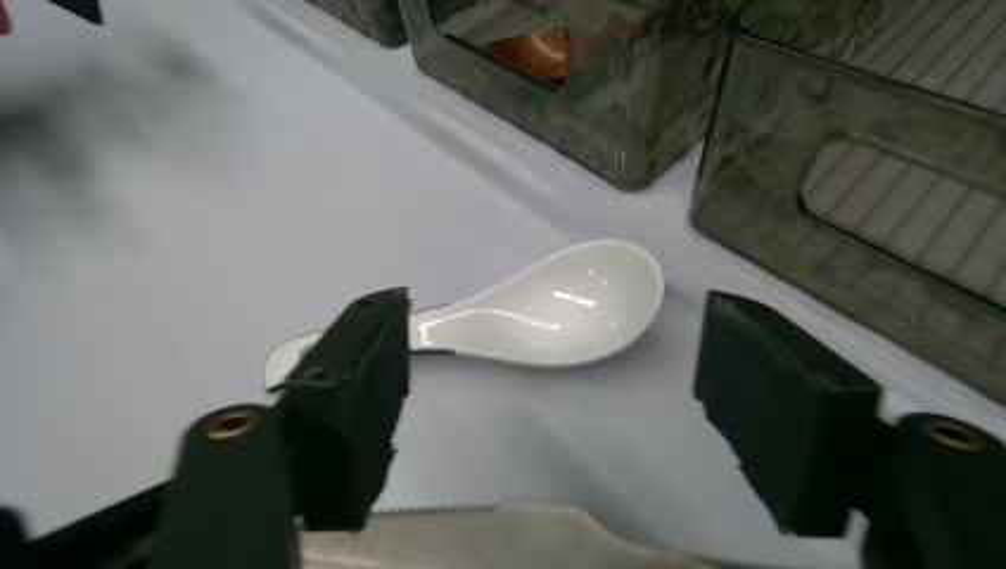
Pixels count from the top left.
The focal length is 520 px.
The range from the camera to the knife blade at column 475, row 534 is 14.0 cm.
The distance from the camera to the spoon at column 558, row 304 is 16.8 cm.
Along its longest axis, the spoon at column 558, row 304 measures 6.6 cm.
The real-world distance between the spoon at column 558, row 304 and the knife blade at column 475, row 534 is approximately 7.2 cm.
